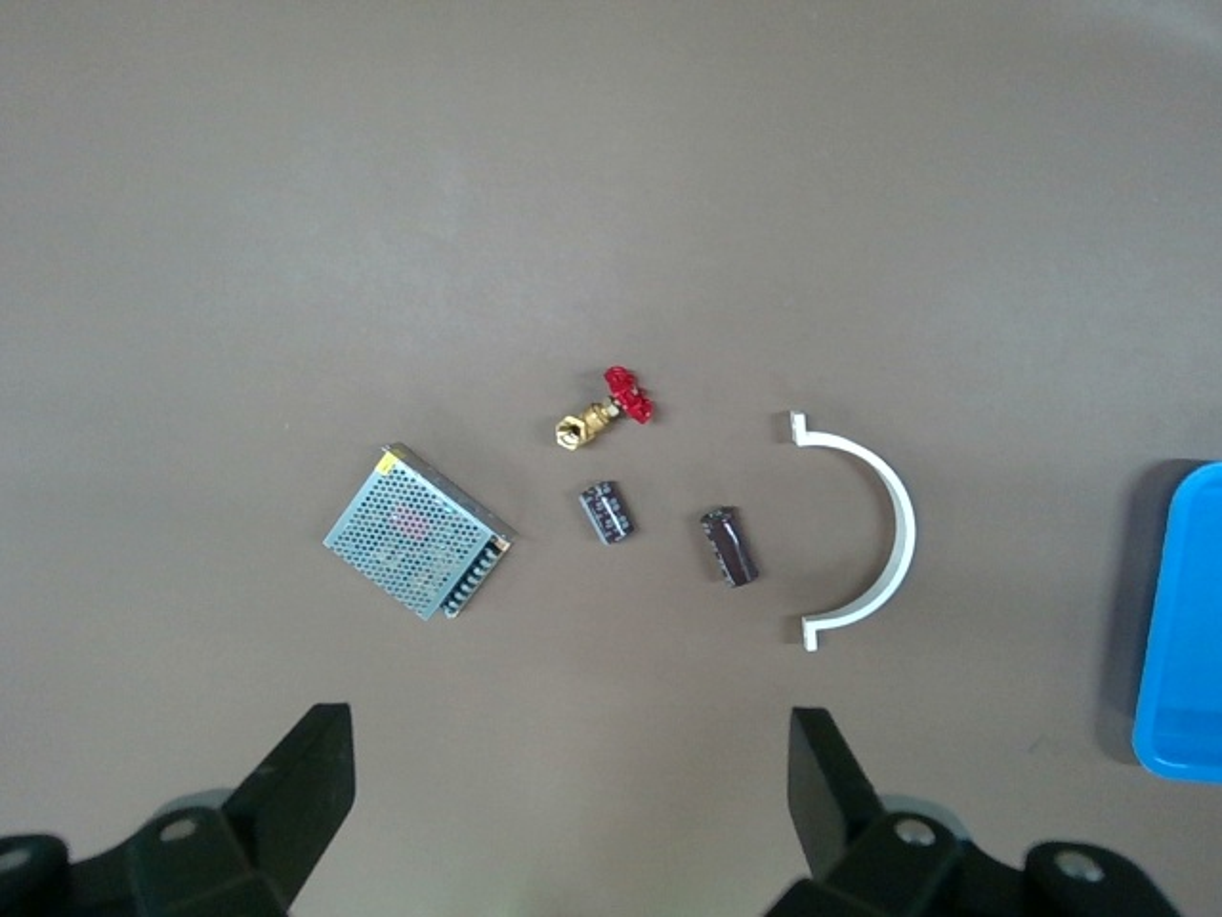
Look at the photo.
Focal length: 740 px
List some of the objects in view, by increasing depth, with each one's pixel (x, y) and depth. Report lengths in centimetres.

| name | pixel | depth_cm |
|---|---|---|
| brass valve with red handle | [627, 398] | 57.2 |
| white curved plastic handle | [902, 554] | 60.0 |
| black cylindrical capacitor | [720, 526] | 60.4 |
| silver metal power supply | [409, 530] | 60.9 |
| blue plastic tray | [1179, 711] | 62.4 |

